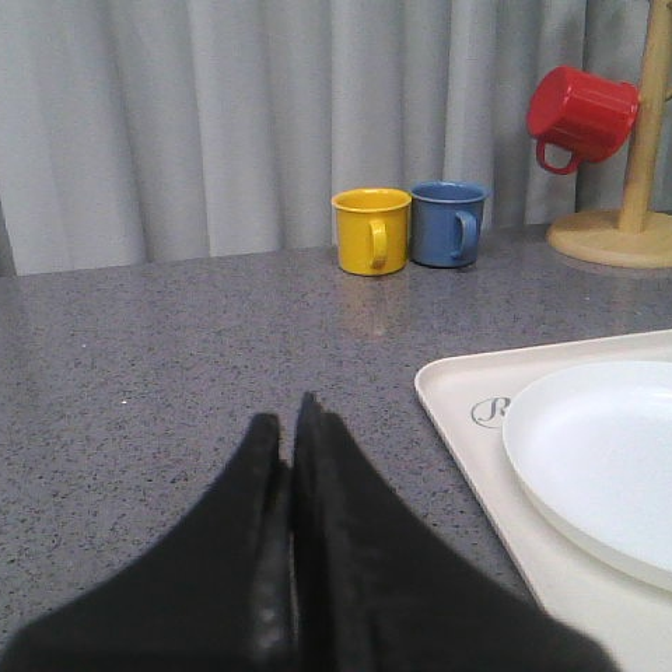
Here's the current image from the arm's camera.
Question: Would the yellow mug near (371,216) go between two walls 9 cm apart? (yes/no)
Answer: Yes

